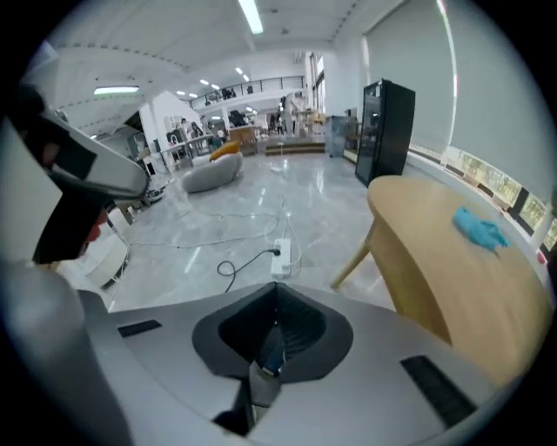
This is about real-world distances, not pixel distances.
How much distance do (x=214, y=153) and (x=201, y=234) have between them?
992mm

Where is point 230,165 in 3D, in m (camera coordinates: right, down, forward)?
(-0.581, -0.654, 1.450)

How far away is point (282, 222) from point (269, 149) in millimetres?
2657

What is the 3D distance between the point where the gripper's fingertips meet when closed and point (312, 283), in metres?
0.50

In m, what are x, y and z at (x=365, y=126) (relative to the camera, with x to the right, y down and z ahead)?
(0.903, -0.971, 1.049)

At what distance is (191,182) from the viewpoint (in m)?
1.36

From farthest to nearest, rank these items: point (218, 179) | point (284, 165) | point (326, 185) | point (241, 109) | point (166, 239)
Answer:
point (241, 109) > point (284, 165) > point (218, 179) > point (326, 185) > point (166, 239)

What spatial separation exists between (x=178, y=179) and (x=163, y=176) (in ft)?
5.86

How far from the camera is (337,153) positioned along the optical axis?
2279mm

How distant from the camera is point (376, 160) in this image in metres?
1.01

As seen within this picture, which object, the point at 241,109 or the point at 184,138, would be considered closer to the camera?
the point at 184,138

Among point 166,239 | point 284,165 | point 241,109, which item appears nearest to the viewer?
point 166,239

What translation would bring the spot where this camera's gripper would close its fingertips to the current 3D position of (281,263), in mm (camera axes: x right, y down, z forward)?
(20, 154, 491)

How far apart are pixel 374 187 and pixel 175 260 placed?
1.02 metres

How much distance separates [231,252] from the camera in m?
0.71

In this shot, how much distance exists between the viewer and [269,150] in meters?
2.88

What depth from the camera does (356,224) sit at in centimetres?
79.6

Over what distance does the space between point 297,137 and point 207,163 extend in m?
3.46

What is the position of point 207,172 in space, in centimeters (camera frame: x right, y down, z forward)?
(-80.8, -53.0, 133.5)

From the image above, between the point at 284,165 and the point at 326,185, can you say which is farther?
the point at 284,165

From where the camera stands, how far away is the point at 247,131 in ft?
9.27

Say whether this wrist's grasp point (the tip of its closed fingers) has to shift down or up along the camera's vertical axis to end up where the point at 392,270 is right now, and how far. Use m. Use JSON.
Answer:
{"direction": "down", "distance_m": 0.034}

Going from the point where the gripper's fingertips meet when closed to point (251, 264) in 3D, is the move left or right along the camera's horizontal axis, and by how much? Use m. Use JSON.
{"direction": "left", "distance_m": 0.129}

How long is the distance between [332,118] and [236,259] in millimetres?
2663

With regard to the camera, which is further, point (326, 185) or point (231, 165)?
point (231, 165)

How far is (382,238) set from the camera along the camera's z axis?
213 mm

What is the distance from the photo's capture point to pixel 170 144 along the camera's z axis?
3009mm
